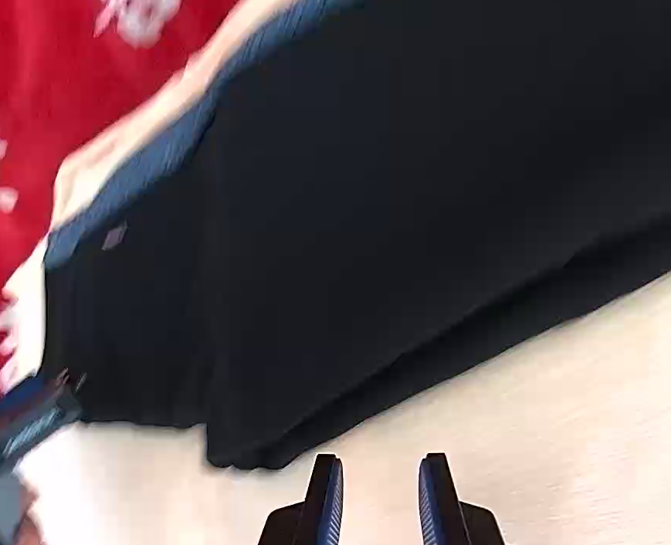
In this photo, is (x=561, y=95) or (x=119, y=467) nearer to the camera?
(x=561, y=95)

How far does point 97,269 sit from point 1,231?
0.914 ft

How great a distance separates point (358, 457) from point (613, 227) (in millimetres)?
124

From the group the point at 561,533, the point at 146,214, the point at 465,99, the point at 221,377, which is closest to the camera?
the point at 561,533

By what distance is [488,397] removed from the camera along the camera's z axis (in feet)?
0.461

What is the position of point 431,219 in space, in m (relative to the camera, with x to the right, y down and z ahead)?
(0.033, -0.019, 0.161)

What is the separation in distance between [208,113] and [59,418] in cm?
21.9

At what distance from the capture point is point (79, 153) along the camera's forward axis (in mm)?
411

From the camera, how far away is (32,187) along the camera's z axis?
43.4 centimetres

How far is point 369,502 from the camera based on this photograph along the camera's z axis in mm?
167

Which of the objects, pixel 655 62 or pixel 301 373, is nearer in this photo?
pixel 655 62

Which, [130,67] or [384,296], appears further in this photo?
[130,67]

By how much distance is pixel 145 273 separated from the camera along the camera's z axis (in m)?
0.298

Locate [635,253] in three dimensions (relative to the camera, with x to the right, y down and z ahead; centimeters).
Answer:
(8.7, -0.9, 12.0)

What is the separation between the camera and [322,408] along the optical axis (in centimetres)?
18.3

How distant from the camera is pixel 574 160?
0.131 metres

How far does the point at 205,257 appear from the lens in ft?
0.837

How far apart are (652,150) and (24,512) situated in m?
0.382

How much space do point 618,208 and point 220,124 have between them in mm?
209

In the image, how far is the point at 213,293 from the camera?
23.9cm

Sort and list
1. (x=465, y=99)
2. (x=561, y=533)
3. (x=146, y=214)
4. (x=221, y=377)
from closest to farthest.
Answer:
1. (x=561, y=533)
2. (x=465, y=99)
3. (x=221, y=377)
4. (x=146, y=214)

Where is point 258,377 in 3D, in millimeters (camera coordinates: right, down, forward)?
(-35, 46, 205)
